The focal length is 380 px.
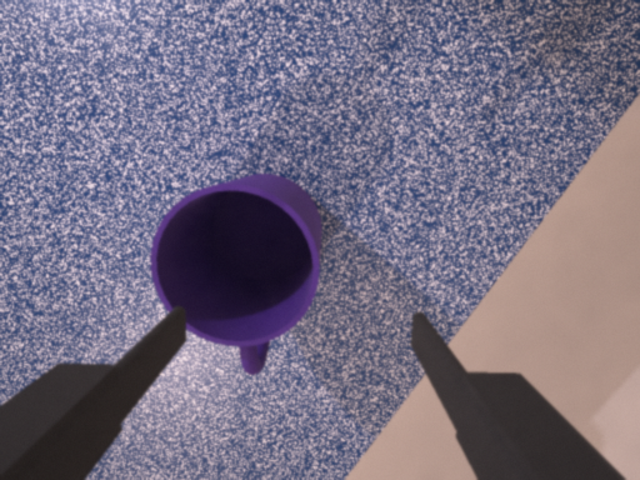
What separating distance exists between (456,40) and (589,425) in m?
0.56

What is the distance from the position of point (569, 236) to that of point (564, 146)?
62.1cm

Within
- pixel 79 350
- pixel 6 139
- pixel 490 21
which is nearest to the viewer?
pixel 490 21

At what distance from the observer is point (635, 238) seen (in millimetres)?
633

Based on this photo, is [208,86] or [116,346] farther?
[116,346]

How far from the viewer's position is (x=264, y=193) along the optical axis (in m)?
0.18

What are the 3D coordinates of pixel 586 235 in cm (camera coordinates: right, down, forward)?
(51.9, -0.9, 73.6)

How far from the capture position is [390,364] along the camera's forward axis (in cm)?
30.3

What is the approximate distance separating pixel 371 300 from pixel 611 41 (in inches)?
9.32

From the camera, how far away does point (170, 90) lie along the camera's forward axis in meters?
0.26

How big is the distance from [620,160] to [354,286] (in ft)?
2.55

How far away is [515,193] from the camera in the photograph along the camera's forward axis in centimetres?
27.1

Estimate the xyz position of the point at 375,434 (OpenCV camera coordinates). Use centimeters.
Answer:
(4.7, 16.3, 31.7)

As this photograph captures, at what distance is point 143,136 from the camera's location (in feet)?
0.88

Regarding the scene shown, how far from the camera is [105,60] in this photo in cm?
25.7

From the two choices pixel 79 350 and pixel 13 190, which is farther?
pixel 79 350

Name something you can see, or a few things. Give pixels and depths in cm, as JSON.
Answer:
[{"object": "mug", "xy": [240, 261], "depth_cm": 28.2}]

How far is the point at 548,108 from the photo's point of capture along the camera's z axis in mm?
258
